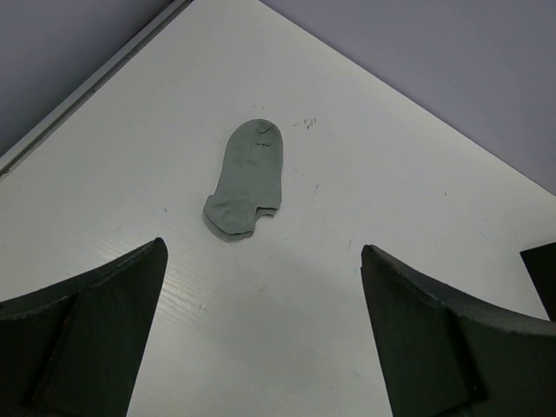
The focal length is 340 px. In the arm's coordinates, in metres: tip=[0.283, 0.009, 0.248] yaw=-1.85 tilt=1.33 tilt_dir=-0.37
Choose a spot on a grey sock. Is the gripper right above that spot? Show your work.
Grey sock: at (248, 195)
Where the gripper would land: (193, 317)
Gap right in the image ≈ 0.045 m
Gap up in the image ≈ 0.143 m
Image right, in the arm's axes = (cos(yaw), sin(yaw)) = (cos(-1.85), sin(-1.85)) = (-0.276, -0.961)
Image up, in the arm's axes = (-sin(yaw), cos(yaw)) = (0.961, -0.276)
Move = gap right × image right + gap up × image up = 0.045 × (-0.276, -0.961) + 0.143 × (0.961, -0.276) = (0.125, -0.083) m
Goal = tip + move = (0.283, 0.009) + (0.125, -0.083) = (0.408, -0.074) m
Distance to move = √(0.125² + (-0.083)²) = 0.150 m
Lined up (within 0.02 m)? 0.150 ≥ 0.02, so no
